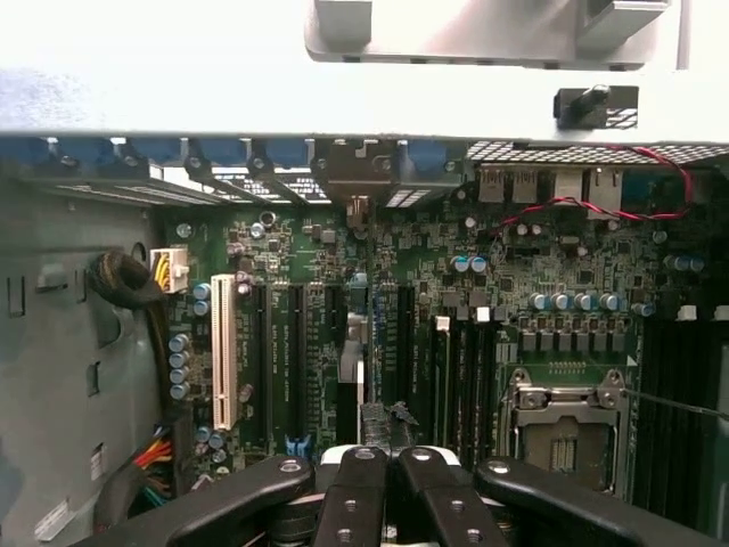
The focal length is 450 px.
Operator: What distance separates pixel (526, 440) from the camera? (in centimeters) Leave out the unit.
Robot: 26.1
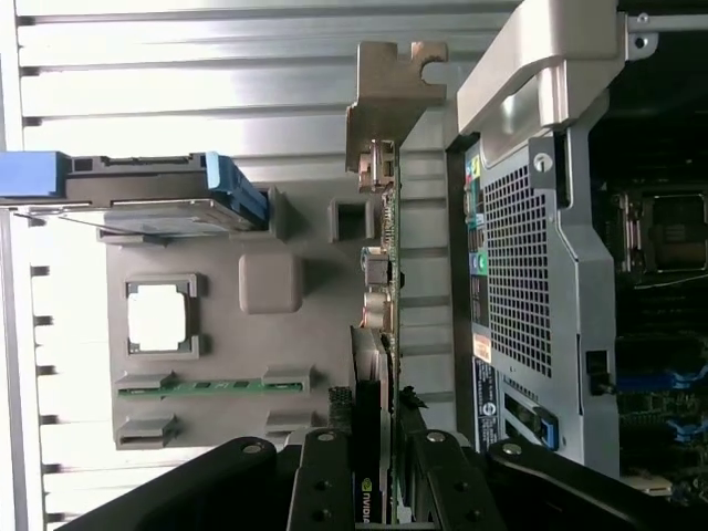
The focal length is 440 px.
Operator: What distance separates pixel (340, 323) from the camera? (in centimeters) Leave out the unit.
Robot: 35.1
